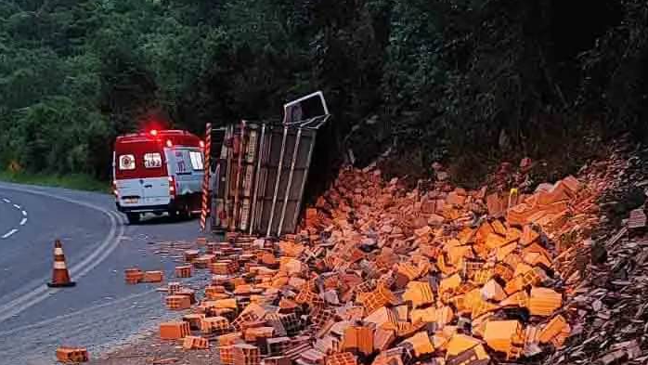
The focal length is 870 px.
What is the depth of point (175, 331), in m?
8.742
